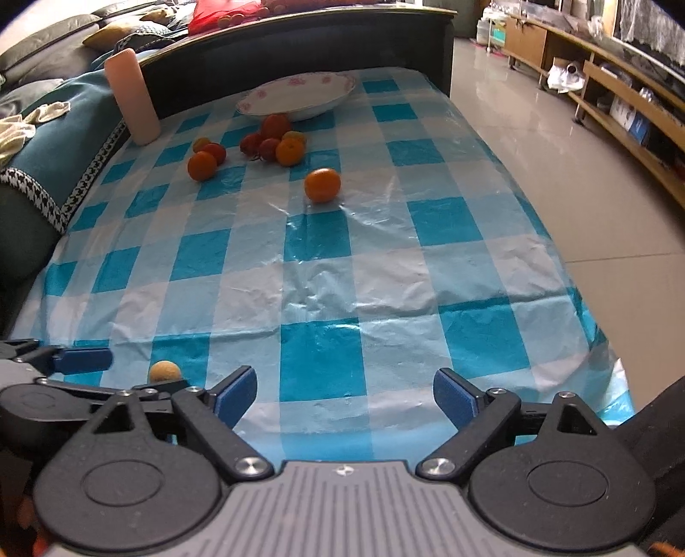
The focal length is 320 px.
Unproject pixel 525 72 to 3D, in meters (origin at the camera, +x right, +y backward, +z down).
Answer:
(1.139, -1.380, -1.424)

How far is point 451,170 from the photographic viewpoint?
303 mm

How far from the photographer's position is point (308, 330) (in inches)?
8.71

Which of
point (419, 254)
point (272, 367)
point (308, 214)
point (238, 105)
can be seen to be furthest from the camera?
point (238, 105)

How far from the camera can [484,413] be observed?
7.6cm

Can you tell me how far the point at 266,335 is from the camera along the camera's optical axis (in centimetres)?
22.3

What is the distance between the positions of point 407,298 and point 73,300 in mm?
349

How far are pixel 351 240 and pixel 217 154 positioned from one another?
9.01 inches

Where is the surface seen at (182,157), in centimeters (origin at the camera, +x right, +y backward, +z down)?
(-23.8, -39.2, -20.6)

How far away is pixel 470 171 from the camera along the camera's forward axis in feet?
0.983

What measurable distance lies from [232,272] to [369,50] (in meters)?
0.494

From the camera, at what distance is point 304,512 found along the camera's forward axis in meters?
0.044

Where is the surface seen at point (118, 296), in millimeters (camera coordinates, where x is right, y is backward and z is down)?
(-224, -259, -2)

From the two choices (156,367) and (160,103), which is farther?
(160,103)

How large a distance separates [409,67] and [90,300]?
635 mm

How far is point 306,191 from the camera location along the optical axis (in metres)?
0.288

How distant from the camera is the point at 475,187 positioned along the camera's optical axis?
0.936 feet

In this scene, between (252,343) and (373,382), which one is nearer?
(373,382)

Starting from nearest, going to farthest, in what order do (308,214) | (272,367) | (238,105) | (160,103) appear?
(272,367) → (308,214) → (238,105) → (160,103)

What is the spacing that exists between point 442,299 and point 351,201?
0.131m

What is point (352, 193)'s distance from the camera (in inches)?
11.71

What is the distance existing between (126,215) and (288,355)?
0.305 meters
